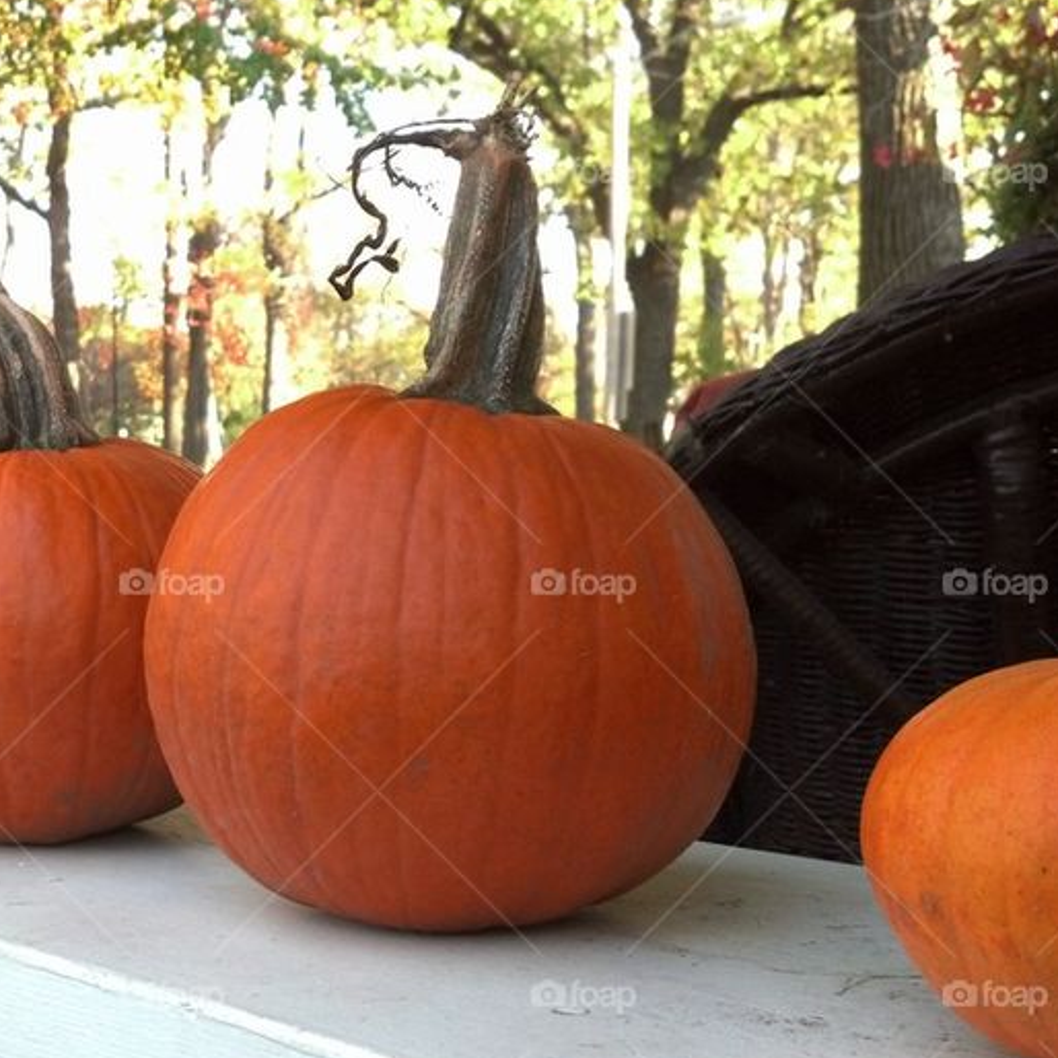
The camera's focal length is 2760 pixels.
how long is the pumpkin stem at (472, 264) actually, not in the image
Report lengths in m.
Answer:
0.120 m.
Range to the pumpkin stem at (472, 264) in m?
Answer:
1.108 m.
